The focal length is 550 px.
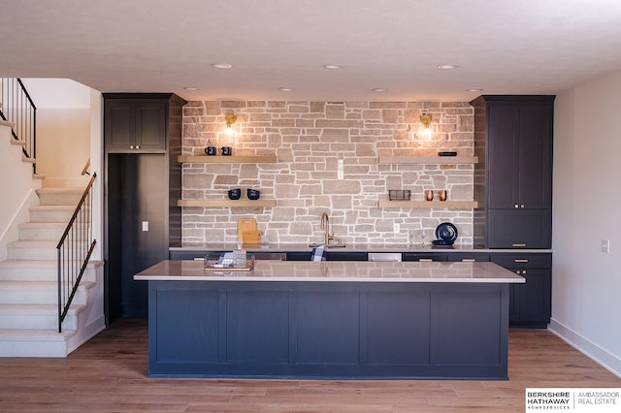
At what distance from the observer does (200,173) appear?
7.40 metres

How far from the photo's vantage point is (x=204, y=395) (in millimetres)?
4484

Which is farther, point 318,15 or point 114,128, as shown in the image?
point 114,128

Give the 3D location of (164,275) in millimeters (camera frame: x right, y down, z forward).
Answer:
(-1238, 588, 4699)

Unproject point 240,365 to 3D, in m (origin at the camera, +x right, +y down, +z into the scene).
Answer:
(-0.62, 1.39, 4.86)

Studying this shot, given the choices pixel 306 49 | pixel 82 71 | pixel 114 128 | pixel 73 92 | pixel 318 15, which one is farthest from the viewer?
pixel 73 92

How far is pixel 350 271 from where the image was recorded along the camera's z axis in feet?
15.9

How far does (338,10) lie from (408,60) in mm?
1521

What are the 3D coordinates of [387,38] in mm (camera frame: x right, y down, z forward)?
(591, -1290, 4250)

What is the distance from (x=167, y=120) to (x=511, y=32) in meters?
4.21

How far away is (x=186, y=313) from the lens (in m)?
4.86

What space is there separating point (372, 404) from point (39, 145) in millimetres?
6652

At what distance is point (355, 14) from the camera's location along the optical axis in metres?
3.69

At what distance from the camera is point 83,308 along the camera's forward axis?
599 cm

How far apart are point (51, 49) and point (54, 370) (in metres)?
2.85

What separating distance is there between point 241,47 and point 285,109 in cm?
278

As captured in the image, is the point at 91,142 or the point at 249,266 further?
the point at 91,142

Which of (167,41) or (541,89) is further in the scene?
(541,89)

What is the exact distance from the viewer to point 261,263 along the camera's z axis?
212 inches

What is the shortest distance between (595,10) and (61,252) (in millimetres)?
5821

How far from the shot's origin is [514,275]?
4727mm

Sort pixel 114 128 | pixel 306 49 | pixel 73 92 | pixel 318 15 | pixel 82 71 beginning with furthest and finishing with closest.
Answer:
pixel 73 92 > pixel 114 128 > pixel 82 71 > pixel 306 49 > pixel 318 15

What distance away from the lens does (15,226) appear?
21.9 ft
